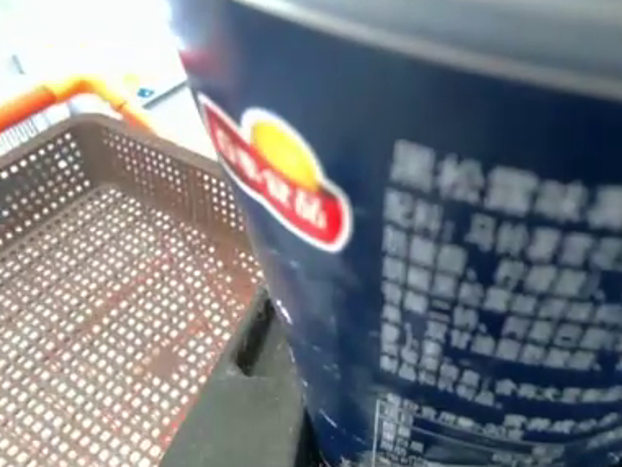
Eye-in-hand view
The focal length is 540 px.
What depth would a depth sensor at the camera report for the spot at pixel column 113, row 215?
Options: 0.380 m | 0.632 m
0.632 m
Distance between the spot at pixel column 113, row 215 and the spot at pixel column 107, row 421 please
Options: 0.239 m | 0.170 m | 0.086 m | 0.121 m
0.239 m
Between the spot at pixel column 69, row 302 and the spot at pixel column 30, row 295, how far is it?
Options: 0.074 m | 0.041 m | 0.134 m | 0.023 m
0.041 m
